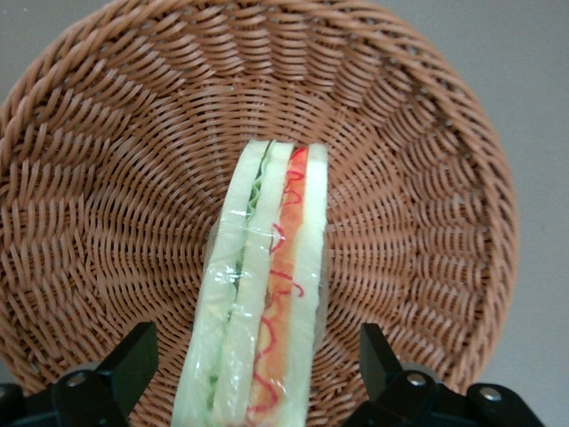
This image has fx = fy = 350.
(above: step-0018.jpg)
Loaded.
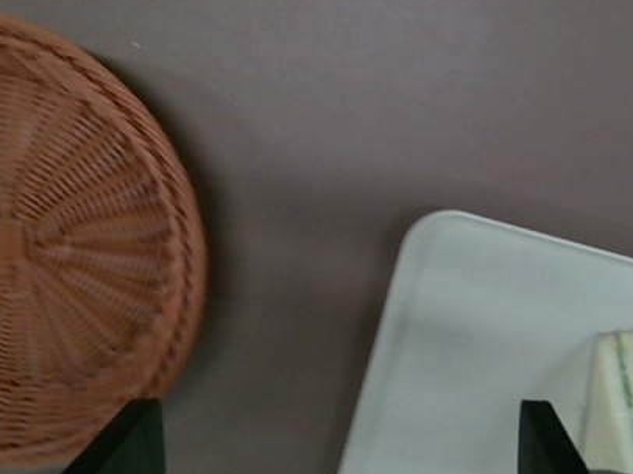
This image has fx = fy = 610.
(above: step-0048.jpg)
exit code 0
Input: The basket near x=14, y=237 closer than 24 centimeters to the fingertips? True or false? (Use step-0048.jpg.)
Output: false
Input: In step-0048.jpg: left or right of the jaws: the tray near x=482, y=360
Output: right
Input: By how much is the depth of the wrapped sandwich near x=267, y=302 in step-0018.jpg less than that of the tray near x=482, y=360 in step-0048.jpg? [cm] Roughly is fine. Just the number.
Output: 29
